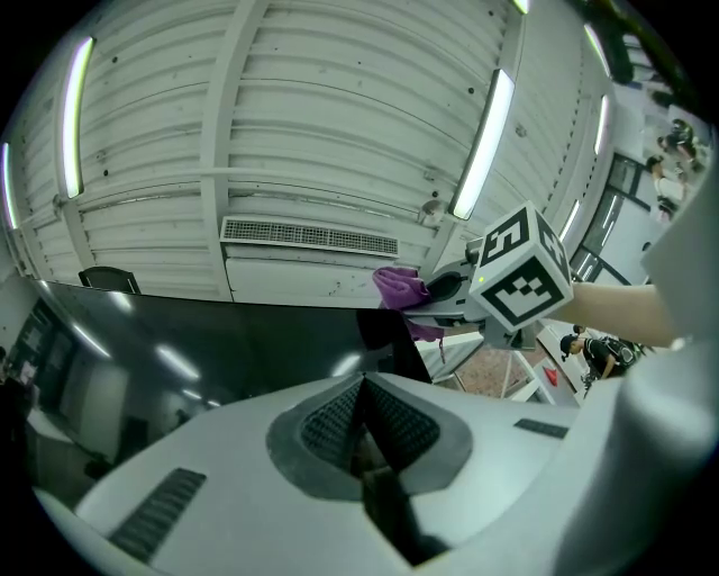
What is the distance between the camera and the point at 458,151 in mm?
1076

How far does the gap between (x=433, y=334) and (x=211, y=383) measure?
28.6 cm

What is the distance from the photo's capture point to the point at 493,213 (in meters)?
1.532

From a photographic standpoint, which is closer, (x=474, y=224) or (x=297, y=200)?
(x=297, y=200)

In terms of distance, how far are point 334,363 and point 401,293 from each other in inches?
4.70

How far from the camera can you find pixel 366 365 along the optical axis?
18.1 centimetres

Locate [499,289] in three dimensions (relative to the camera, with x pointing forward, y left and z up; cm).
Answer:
(11.1, -11.1, -0.1)

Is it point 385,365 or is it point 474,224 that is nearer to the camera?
point 385,365

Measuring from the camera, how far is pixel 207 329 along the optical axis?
0.146 metres

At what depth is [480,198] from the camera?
4.567ft

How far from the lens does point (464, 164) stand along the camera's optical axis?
115.7cm

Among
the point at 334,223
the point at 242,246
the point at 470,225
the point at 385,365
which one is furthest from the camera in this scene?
the point at 470,225

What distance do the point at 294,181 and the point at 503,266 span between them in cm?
130.9

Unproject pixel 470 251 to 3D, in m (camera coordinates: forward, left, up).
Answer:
(0.166, -0.124, 0.042)

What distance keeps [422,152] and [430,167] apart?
0.458 feet

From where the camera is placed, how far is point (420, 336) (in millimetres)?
257

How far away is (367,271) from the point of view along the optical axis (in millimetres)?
1277

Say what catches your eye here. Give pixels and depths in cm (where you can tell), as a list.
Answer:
- cloth (399, 286): 21.4 cm
- dark TV screen (202, 349)
